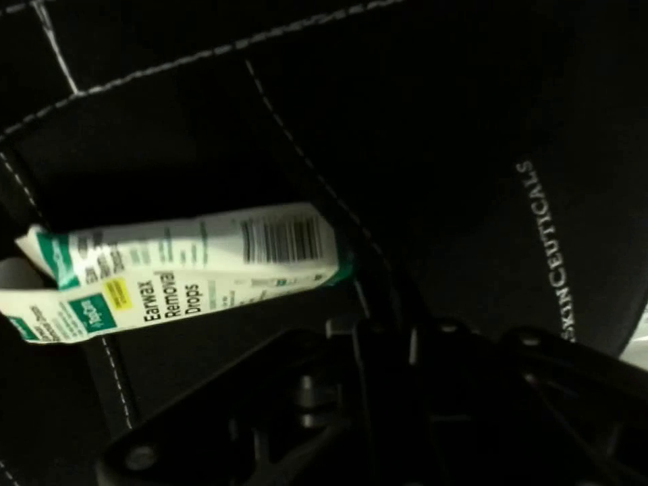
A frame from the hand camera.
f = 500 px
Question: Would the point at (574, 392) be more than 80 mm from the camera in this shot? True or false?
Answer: true

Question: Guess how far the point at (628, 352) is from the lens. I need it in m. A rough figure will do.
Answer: 0.41 m

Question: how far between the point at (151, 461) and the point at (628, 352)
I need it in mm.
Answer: 427 mm

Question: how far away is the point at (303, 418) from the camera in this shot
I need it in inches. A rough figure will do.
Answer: 5 in

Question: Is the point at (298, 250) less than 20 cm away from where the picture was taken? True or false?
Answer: true

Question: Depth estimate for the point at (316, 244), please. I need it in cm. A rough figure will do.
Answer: 16 cm

